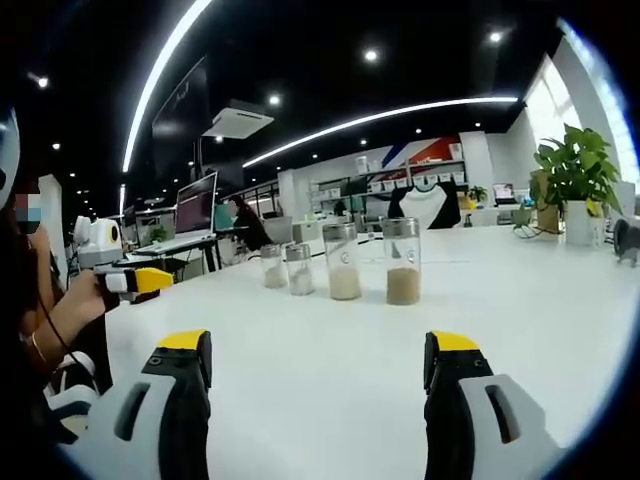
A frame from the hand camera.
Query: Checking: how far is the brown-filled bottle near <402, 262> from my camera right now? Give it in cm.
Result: 27 centimetres
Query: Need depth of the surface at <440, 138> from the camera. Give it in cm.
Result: 413 centimetres
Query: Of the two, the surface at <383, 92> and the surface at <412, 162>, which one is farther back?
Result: The surface at <412, 162>
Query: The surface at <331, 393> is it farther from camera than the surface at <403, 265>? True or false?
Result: False
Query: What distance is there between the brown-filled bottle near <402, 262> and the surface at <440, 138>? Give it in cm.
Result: 546 centimetres
